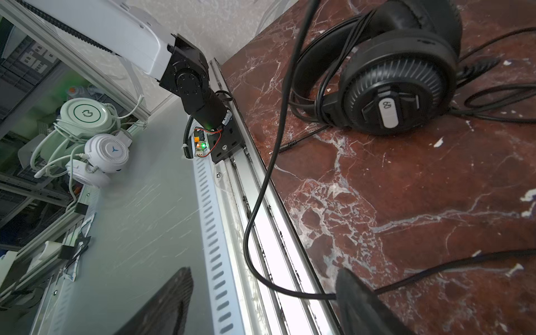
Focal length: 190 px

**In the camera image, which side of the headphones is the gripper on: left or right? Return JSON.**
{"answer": "left"}

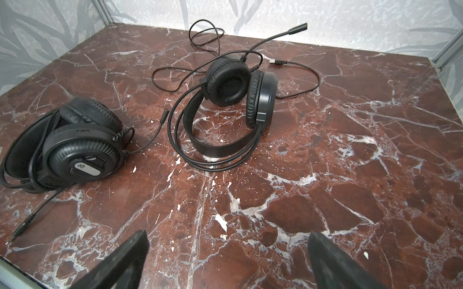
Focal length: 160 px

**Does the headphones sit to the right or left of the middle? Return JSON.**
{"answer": "left"}

